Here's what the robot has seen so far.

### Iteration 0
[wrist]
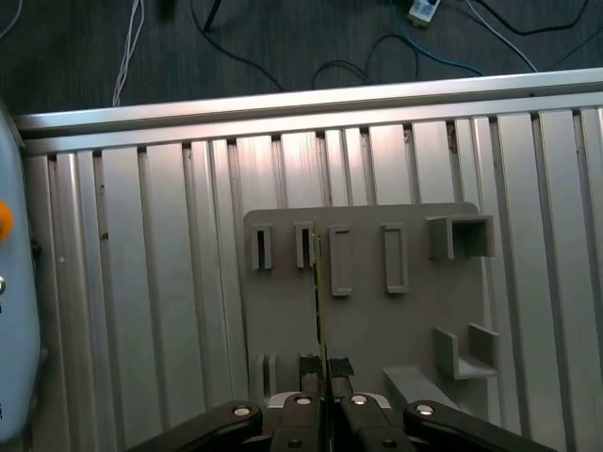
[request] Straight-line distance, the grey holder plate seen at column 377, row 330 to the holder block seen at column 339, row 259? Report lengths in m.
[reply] About 0.072 m
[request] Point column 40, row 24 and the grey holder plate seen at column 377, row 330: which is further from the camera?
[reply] Point column 40, row 24
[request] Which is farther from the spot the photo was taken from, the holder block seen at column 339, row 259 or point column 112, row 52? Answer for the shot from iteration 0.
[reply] Point column 112, row 52
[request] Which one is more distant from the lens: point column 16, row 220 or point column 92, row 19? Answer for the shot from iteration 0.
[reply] Point column 92, row 19

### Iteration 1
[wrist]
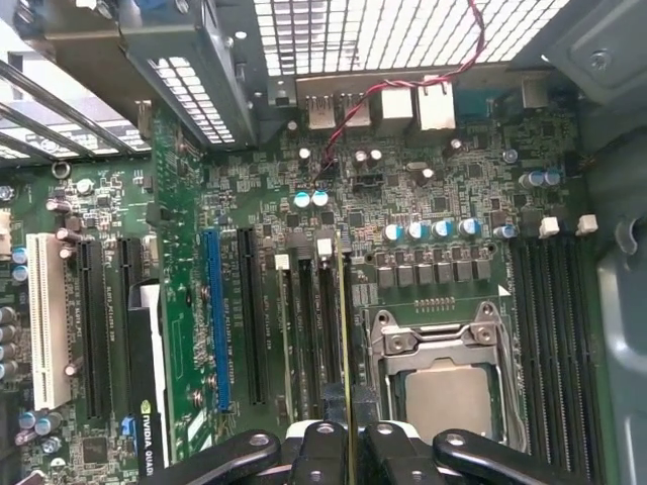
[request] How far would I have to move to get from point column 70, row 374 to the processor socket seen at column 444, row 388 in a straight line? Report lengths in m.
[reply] About 0.186 m
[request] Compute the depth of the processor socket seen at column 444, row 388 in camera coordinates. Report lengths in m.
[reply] About 0.204 m

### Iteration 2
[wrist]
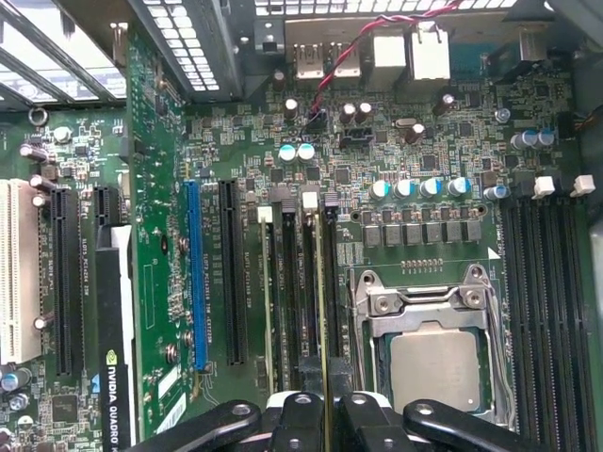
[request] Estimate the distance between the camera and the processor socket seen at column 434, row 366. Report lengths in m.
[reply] About 0.181 m
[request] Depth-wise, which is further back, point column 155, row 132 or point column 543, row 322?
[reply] Point column 543, row 322
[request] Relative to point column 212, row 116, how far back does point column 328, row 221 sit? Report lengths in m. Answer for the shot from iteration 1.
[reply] About 0.046 m
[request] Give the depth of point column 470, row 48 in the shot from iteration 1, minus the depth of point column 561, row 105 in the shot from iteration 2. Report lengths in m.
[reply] -0.031 m
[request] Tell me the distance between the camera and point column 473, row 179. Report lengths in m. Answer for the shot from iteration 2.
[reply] About 0.195 m
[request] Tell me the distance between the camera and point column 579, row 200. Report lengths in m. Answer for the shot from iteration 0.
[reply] About 0.338 m
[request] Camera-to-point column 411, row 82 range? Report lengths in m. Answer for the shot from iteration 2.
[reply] About 0.171 m
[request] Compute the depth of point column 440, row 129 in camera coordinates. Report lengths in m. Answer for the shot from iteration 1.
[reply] About 0.190 m
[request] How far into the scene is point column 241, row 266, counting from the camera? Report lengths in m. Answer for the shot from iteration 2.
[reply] About 0.185 m
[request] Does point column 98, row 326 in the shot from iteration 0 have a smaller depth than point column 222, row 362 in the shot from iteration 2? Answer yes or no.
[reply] No
